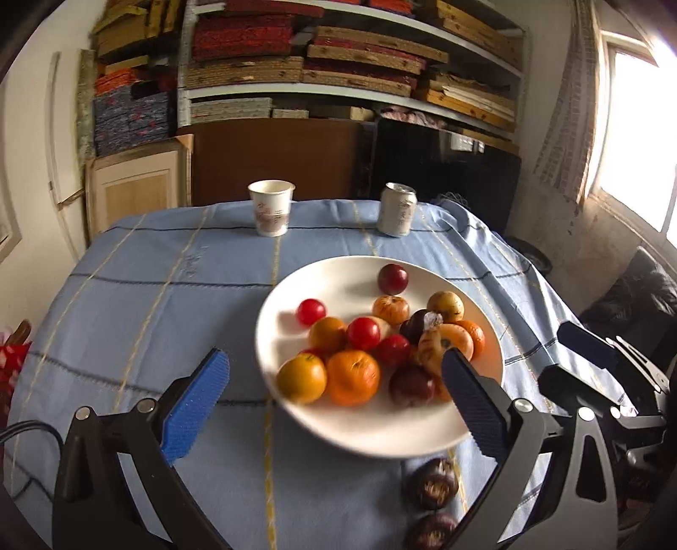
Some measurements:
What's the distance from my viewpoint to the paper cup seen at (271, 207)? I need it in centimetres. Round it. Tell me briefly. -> Estimated at 40 cm.
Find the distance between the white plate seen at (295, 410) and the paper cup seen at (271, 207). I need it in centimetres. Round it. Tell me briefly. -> I'd say 32 cm.
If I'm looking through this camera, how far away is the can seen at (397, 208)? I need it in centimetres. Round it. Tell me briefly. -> Approximately 44 cm.
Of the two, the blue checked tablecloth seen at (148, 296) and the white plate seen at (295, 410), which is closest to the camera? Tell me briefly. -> The white plate is closer to the camera.
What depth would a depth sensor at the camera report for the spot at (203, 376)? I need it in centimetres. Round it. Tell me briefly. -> Roughly 9 cm from the viewpoint.
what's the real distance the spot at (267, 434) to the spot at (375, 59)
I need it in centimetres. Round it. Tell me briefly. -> Approximately 134 cm.
